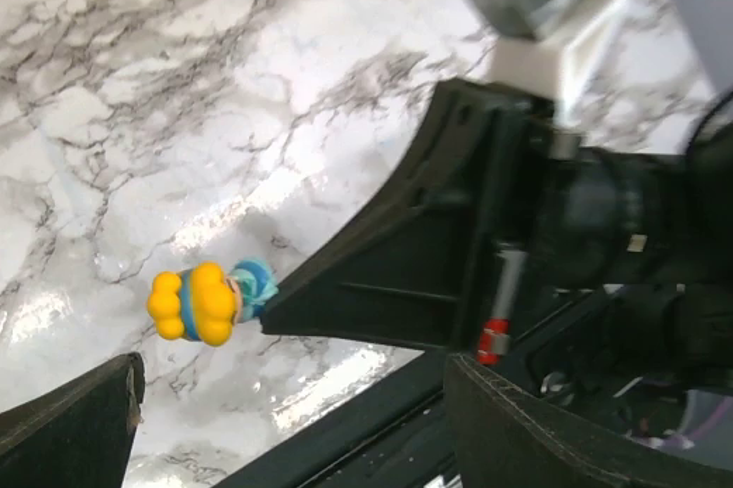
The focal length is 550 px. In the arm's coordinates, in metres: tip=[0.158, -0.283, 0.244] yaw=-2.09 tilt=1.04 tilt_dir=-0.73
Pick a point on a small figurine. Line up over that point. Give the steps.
Small figurine: pixel (196, 304)
Spot straight below the gripper: (191, 373)
Offset right in the image: about -0.020 m
Offset up in the image: about 0.022 m
Image right, in the arm's axes = (cos(yaw), sin(yaw)) = (cos(-2.09), sin(-2.09)) = (-0.496, -0.868)
Image up, in the arm's axes = (-sin(yaw), cos(yaw)) = (0.868, -0.496)
Move = offset right * image right + offset up * image up = -0.020 * (-0.496, -0.868) + 0.022 * (0.868, -0.496) = (0.029, 0.006) m
Goal = tip + move = (0.158, -0.283) + (0.029, 0.006) = (0.187, -0.277) m
Distance to move = sqrt(0.029^2 + 0.006^2) = 0.030 m
Lined up before the move (within 0.02 m)? 0.030 >= 0.02, so no
